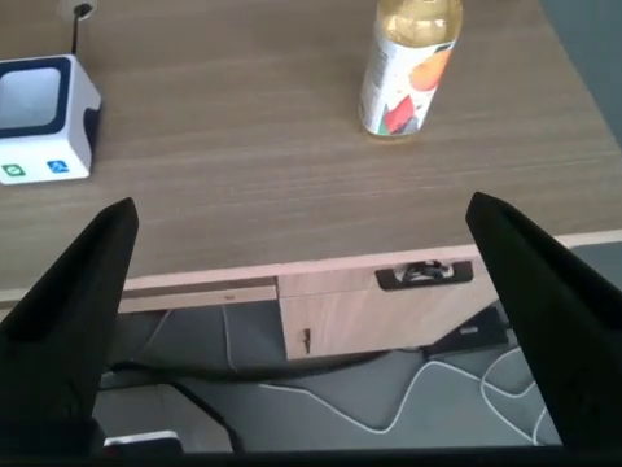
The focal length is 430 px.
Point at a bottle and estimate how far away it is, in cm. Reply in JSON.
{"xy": [419, 23], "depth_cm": 32.8}
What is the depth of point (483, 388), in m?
1.042
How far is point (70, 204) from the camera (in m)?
0.424
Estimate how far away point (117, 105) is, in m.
0.483
